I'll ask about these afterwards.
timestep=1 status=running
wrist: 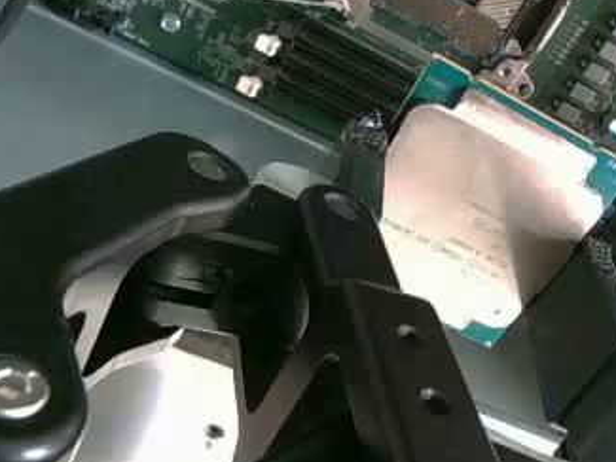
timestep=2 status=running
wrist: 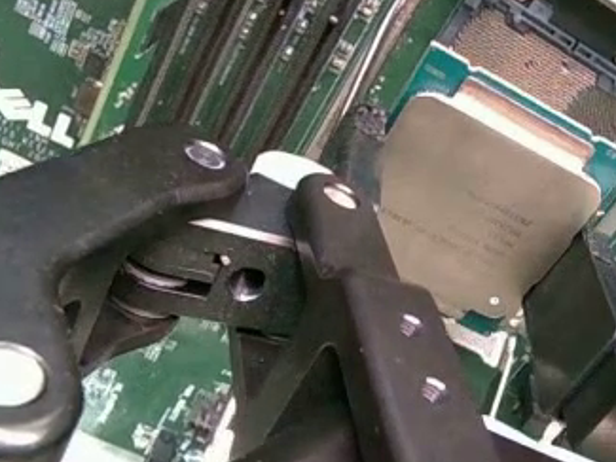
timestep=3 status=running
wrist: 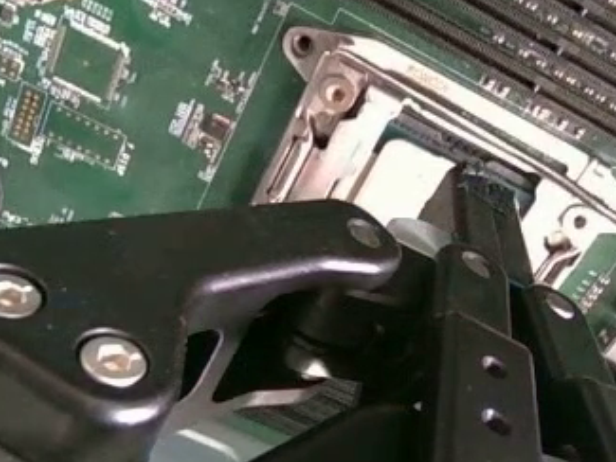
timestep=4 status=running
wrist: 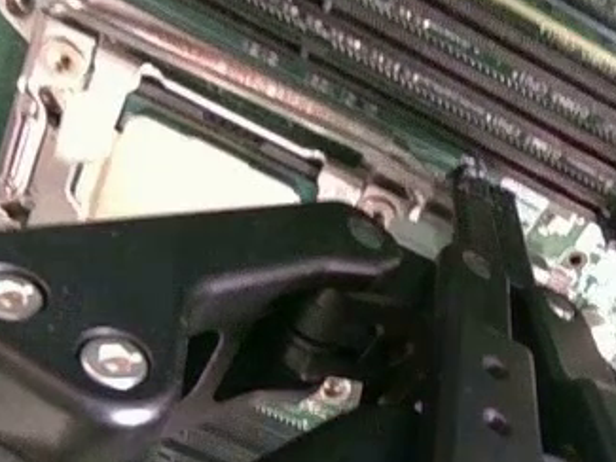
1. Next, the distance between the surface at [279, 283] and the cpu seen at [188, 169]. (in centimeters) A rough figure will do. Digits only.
6
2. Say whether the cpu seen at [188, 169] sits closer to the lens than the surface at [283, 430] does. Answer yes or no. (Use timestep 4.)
Yes
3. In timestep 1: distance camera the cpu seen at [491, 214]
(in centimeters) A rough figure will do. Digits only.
16
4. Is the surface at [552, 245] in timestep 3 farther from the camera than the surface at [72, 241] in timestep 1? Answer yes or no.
Yes
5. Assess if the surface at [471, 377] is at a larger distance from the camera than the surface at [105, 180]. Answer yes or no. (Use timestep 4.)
No
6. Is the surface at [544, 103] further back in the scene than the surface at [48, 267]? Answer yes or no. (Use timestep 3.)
Yes
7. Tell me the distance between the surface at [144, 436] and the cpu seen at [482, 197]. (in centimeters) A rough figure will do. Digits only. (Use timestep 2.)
14
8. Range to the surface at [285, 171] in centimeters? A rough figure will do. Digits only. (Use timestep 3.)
19
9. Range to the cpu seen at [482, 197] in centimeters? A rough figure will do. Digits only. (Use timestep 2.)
14
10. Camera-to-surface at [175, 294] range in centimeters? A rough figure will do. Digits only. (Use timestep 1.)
11
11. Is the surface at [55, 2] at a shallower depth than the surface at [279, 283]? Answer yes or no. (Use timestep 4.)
No
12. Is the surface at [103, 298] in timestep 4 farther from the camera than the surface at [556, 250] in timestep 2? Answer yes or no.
No
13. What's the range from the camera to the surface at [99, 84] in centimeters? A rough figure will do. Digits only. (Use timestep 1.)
31
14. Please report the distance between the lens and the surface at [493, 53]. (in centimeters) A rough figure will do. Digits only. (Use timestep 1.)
31
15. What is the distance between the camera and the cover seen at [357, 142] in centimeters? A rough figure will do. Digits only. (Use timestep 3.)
18
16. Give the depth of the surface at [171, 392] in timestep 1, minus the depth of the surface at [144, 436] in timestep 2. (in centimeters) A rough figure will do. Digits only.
20
